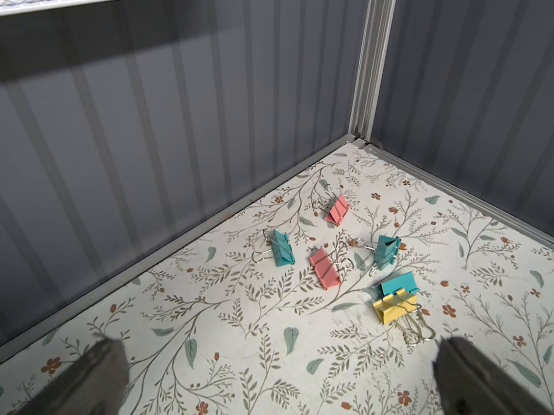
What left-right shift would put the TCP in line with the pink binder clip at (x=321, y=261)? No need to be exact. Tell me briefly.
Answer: It's 64 mm right.
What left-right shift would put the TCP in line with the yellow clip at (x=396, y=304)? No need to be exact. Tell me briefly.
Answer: It's 147 mm right.
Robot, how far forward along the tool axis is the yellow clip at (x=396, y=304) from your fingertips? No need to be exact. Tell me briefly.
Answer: Around 229 mm forward.
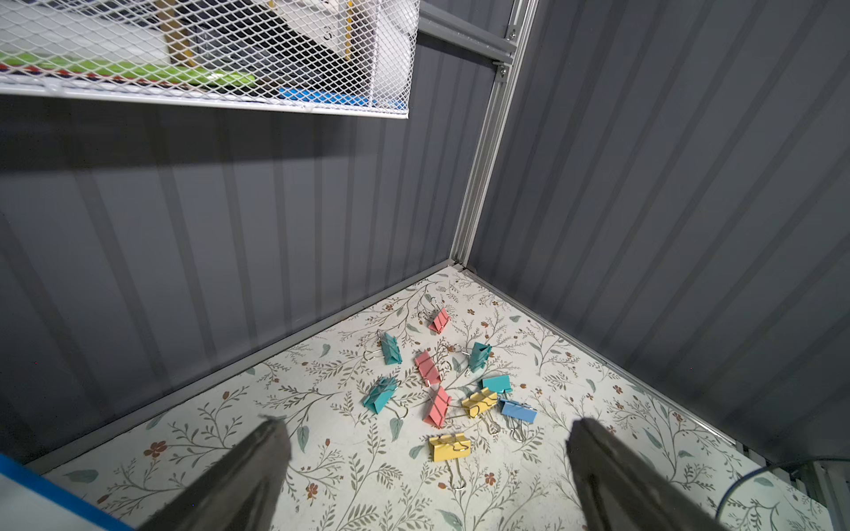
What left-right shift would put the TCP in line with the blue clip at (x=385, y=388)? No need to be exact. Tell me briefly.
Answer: It's 56 mm left.
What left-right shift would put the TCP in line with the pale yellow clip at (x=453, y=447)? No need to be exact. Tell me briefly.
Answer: It's 37 mm right.
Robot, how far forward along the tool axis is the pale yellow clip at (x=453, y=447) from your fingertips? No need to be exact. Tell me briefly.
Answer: Around 181 mm forward.
